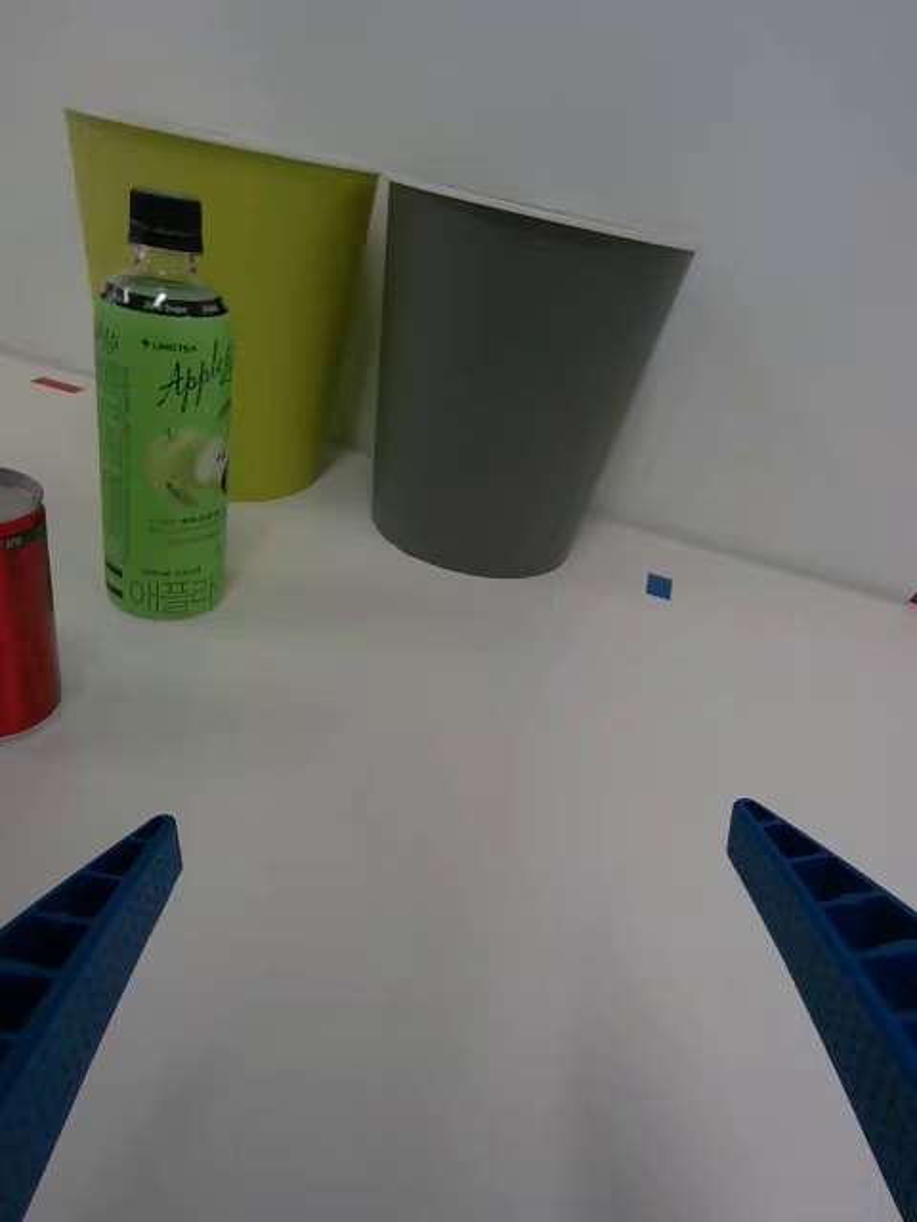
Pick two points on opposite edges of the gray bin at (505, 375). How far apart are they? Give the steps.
Real span ≈ 22.3 cm
Edge pixels: (460, 569), (542, 217)
Span in pixels = √((542 − 460)² + (569 − 217)²) = 361 px
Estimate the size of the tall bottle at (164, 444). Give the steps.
Real span ≈ 20.4 cm
Edge pixels: (164, 195), (164, 617)
Span in pixels = 617 − 195 = 422 px
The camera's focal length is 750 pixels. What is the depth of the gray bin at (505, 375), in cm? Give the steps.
Distance = focal length × real span ÷ span in pixels = 750 × 22.3 ÷ 361 = 46.3 cm
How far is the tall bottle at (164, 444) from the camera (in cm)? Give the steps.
Distance = focal length × real span ÷ span in pixels = 750 × 20.4 ÷ 422 = 36.3 cm
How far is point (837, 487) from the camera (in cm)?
60.6
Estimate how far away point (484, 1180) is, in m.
0.21
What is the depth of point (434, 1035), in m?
0.24
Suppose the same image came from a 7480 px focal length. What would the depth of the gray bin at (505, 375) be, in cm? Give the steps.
Distance = focal length × real span ÷ span in pixels = 7480 × 22.3 ÷ 361 = 462.1 cm
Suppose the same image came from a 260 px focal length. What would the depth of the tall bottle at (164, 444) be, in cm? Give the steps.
Distance = focal length × real span ÷ span in pixels = 260 × 20.4 ÷ 422 = 12.6 cm
